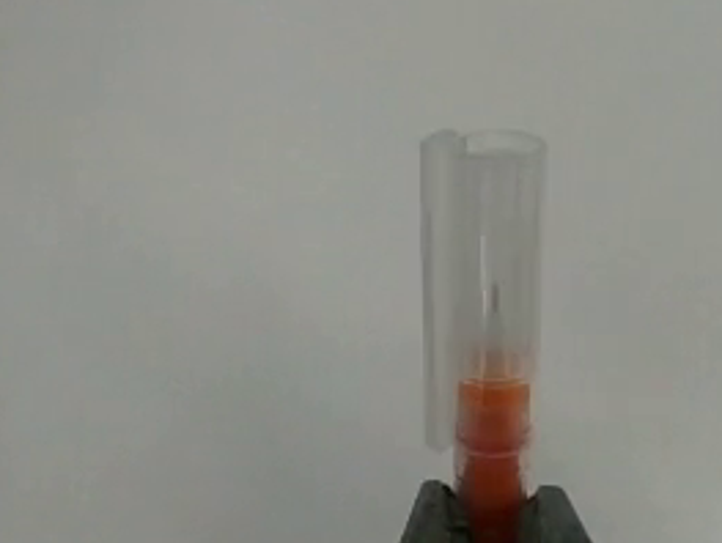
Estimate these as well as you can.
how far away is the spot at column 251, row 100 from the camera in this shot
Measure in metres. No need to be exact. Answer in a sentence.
Its depth is about 0.43 m.

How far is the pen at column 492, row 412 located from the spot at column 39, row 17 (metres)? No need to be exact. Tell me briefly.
Around 0.39 m, point to point.

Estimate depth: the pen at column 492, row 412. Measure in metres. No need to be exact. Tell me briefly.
Somewhere near 0.12 m.

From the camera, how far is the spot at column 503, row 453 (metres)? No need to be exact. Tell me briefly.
Close to 0.13 m.

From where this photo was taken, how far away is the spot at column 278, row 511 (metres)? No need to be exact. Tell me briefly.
Looks like 0.38 m.

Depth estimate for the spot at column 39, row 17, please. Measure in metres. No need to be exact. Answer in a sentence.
The spot at column 39, row 17 sits about 0.46 m away.

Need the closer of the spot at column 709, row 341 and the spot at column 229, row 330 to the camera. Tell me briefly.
Closer: the spot at column 709, row 341

